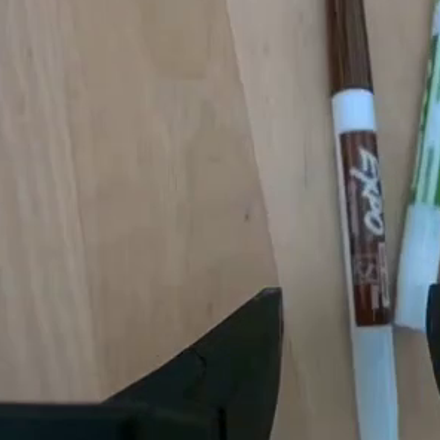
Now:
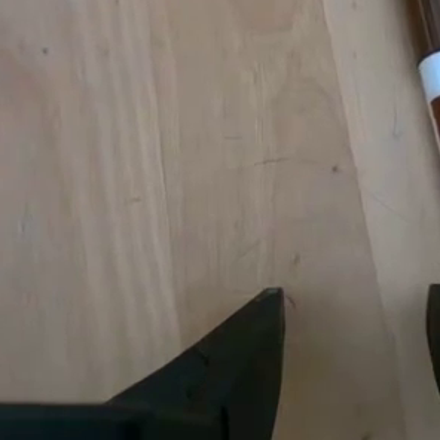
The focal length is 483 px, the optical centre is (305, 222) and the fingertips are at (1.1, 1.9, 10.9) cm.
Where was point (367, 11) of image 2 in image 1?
[279, 54]
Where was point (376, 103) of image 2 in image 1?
[288, 145]
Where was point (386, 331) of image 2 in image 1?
[294, 367]
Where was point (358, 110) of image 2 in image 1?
[270, 154]
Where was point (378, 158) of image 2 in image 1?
[287, 204]
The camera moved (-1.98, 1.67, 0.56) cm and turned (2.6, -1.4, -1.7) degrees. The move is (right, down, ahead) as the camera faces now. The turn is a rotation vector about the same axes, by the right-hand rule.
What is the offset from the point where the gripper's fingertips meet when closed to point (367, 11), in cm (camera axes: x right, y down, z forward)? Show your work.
In image 1: (279, 54)
Lens distortion: small
With the camera's turn undone = (279, 54) rotated by (-2.6, 1.4, 1.7) degrees = (296, 78)
Shift in x = 296 − 367 = -71 px
Pixels from centre = 296 − 305 = -9 px
Depth = (focal length × move right − pixels from centre × move ahead) / shift = (483 × (-1.98) − (-9) × 0.56) / (-71) = (-956.34 − (-5.04)) / (-71) = -951.3 / (-71) = 13.4 cm
Right of the camera = (x − centre x) × depth / focal length = (367 − 305) × 13.4 / 483 = 1.7 cm
Down from the camera = (y − centre y) × depth / focal length = (11 − 222) × 13.4 / 483 = -5.9 cm
From the fingertips = (right, down, depth) − fingertips = (1.7, -5.9, 13.4) − (1.1, 1.9, 10.9) = (0.6, -7.8, 2.5) cm
Between the fingers? no
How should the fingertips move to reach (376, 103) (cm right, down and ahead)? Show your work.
In image 1: (288, 145)
Lens distortion: small
With the camera's turn undone = (288, 145) rotated by (-2.6, 1.4, 1.7) degrees = (302, 167)
Shift in x = 302 − 376 = -74 px
Pixels from centre = 302 − 305 = -3 px
Depth = (focal length × move right − pixels from centre × move ahead) / shift = (483 × (-1.98) − (-3) × 0.56) / (-74) = (-956.34 − (-1.68)) / (-74) = -954.66 / (-74) = 12.9 cm
Right of the camera = (x − centre x) × depth / focal length = (376 − 305) × 12.9 / 483 = 1.9 cm
Down from the camera = (y − centre y) × depth / focal length = (103 − 222) × 12.9 / 483 = -3.2 cm
From the fingertips = (right, down, depth) − fingertips = (1.9, -3.2, 12.9) − (1.1, 1.9, 10.9) = (0.8, -5.1, 2.0) cm
Between the fingers? no
